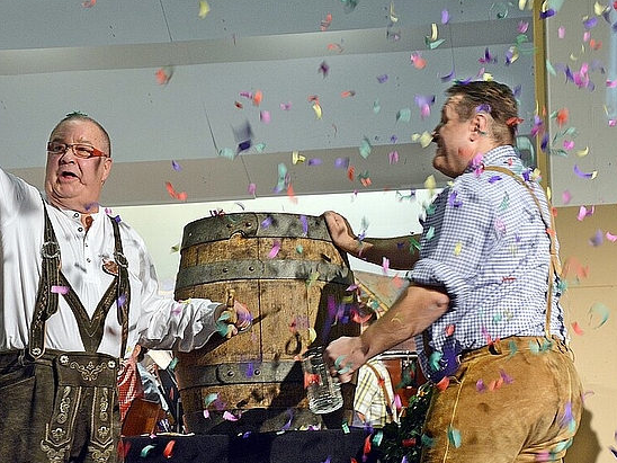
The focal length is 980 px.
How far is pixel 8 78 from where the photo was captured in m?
6.00

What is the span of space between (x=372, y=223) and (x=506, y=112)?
4.02 m

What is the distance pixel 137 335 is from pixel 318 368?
49cm

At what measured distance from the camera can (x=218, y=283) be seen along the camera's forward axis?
9.10 ft

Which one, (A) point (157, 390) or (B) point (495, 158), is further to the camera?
(A) point (157, 390)

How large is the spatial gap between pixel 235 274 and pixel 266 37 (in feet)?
10.3

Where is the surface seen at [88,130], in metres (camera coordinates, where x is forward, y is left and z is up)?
(2.55, 0.57, 0.26)

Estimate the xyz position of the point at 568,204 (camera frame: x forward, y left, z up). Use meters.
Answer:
(3.32, -0.87, 0.09)

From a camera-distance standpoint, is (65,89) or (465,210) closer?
(465,210)

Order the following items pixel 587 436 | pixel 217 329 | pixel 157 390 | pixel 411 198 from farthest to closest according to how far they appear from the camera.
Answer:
1. pixel 411 198
2. pixel 157 390
3. pixel 587 436
4. pixel 217 329

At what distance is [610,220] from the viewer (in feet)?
10.8

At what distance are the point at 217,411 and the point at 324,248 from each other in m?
0.56

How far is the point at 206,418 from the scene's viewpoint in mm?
2725

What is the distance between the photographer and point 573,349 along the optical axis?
127 inches

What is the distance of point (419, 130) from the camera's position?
238 inches

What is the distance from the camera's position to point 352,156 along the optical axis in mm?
6144

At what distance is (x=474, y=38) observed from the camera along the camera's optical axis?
5.47 meters

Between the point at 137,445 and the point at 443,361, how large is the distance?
0.91m

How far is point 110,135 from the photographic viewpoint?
19.9ft

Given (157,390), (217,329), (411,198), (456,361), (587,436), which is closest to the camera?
(456,361)

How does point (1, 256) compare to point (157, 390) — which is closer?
point (1, 256)

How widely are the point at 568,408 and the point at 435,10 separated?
11.7ft

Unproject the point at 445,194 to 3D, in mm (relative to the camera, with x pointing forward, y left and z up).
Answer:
(2134, -297, 81)
